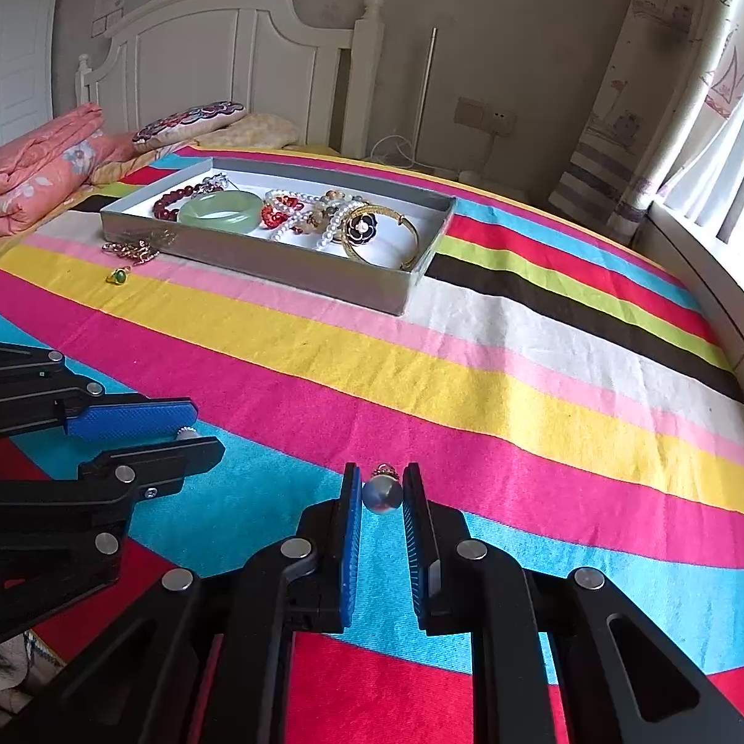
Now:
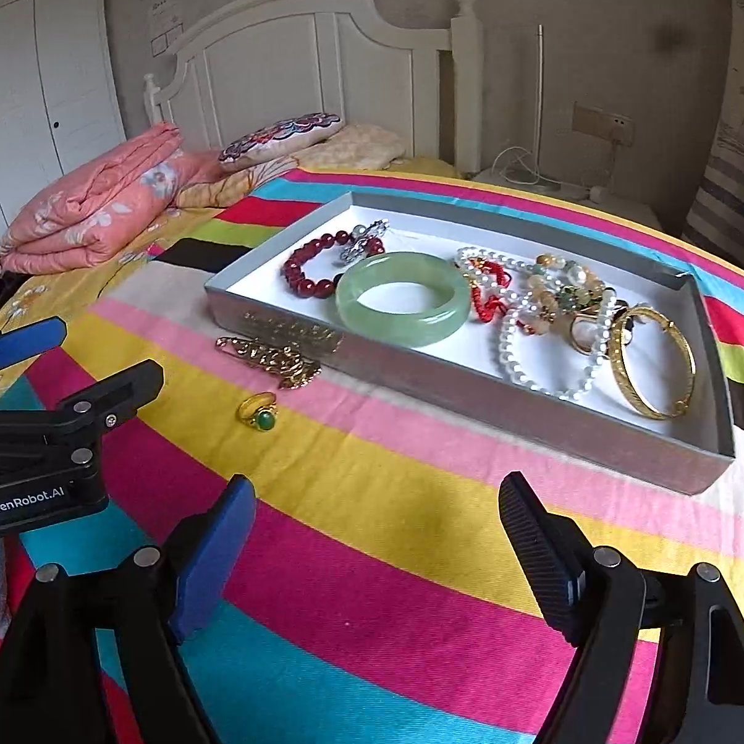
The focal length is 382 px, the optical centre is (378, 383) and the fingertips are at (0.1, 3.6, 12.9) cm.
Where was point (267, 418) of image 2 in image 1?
[121, 276]
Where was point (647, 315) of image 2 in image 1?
[383, 213]
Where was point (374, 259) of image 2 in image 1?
[210, 195]
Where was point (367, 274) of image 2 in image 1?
[203, 203]
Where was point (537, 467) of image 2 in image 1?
[272, 292]
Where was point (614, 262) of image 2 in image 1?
[391, 194]
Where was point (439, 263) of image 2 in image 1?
[250, 196]
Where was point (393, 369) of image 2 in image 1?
[201, 249]
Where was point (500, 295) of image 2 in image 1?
[288, 214]
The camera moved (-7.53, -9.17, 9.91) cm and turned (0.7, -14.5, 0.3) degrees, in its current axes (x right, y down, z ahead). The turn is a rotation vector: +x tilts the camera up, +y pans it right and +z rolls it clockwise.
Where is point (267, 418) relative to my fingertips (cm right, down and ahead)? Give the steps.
Same point in image 1: (121, 276)
Lens distortion: too large to triangulate
Estimated depth ≈ 17.0 cm
Right of the camera ≈ -5.1 cm
Down from the camera ≈ 1.6 cm
From the fingertips = (right, down, depth) - fingertips = (-5.1, 1.6, 17.0) - (0.1, 3.6, 12.9) = (-5.2, -2.0, 4.1) cm
If I closed now, would that point be between the fingertips? no
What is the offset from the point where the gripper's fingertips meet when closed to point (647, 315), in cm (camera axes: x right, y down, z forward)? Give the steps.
Same point in image 1: (383, 213)
Lens distortion: too large to triangulate
Estimated depth ≈ 16.8 cm
Right of the camera ≈ 14.7 cm
Down from the camera ≈ -3.7 cm
From the fingertips = (right, down, depth) - fingertips = (14.7, -3.7, 16.8) - (0.1, 3.6, 12.9) = (14.6, -7.3, 3.9) cm
If I closed now, would that point be between the fingertips? no
